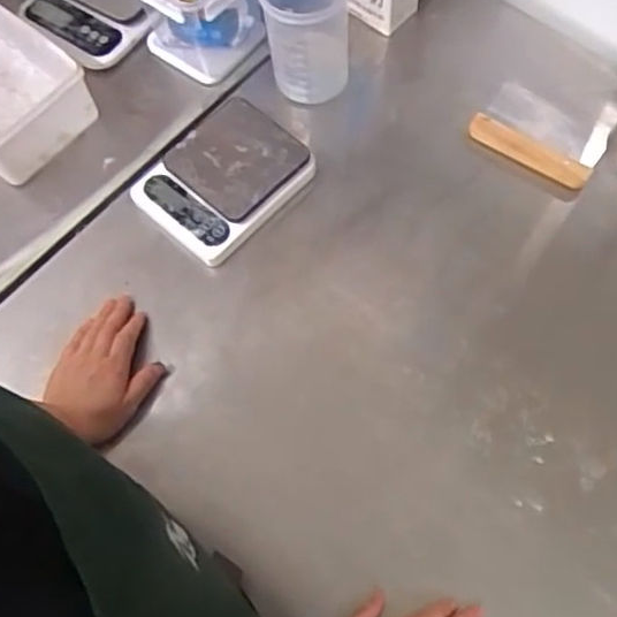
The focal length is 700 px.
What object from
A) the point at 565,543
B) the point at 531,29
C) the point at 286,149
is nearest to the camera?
the point at 565,543

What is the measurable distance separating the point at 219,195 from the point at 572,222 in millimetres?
397

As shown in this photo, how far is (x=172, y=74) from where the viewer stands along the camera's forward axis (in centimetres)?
89.1

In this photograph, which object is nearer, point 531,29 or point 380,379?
point 380,379

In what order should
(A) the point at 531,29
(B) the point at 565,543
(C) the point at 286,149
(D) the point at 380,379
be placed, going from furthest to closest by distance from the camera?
(A) the point at 531,29 → (C) the point at 286,149 → (D) the point at 380,379 → (B) the point at 565,543

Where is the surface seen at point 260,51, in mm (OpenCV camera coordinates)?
(-56, -313, 893)

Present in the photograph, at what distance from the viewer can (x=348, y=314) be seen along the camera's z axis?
2.442 ft

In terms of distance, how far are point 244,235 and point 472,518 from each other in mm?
387

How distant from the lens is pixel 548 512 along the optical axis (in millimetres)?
647

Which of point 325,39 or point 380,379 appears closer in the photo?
point 380,379

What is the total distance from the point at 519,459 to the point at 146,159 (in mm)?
531

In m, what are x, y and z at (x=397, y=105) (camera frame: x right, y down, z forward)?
(0.109, -0.243, 0.858)

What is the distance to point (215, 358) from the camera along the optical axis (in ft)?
2.433

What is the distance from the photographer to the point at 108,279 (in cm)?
79.1

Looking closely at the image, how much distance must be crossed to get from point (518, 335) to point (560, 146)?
24.6cm

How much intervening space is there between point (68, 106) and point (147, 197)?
13.6 cm

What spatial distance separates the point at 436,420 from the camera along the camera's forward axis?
692 millimetres

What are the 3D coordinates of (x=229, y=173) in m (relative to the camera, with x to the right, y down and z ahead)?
(-0.085, -0.146, 0.789)

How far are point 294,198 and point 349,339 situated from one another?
18.2 cm

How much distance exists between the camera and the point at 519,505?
0.650m

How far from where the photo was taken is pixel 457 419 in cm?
68.9

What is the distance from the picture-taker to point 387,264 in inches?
30.15

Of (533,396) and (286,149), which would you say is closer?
(533,396)
